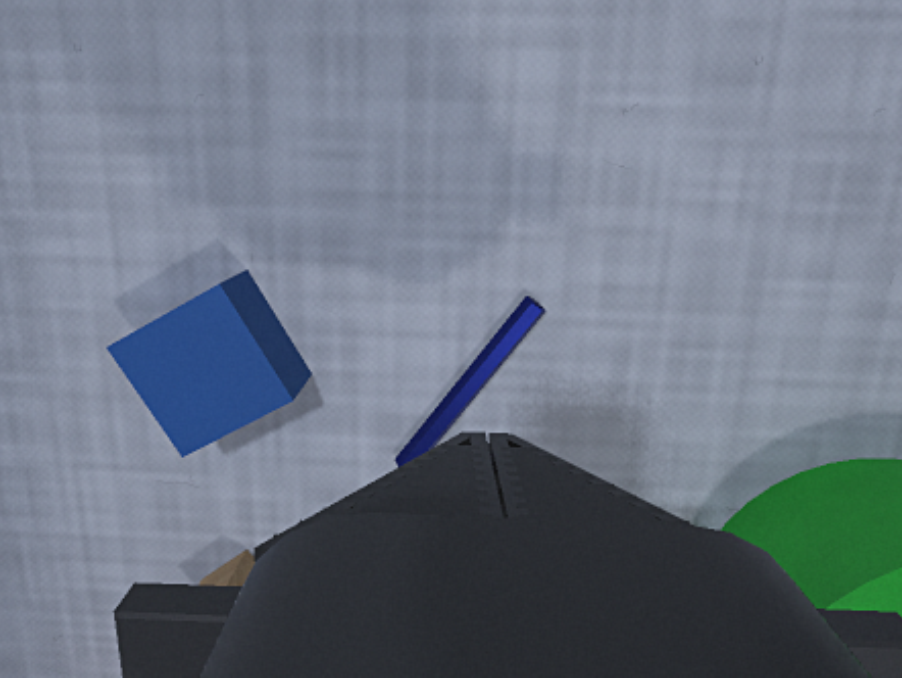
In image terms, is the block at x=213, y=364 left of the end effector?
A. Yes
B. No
A

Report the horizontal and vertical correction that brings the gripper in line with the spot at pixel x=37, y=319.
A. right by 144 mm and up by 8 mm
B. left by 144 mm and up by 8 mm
B

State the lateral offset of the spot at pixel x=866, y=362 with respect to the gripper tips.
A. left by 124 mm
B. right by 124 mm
B

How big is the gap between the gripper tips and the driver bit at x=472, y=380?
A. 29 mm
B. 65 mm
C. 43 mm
B

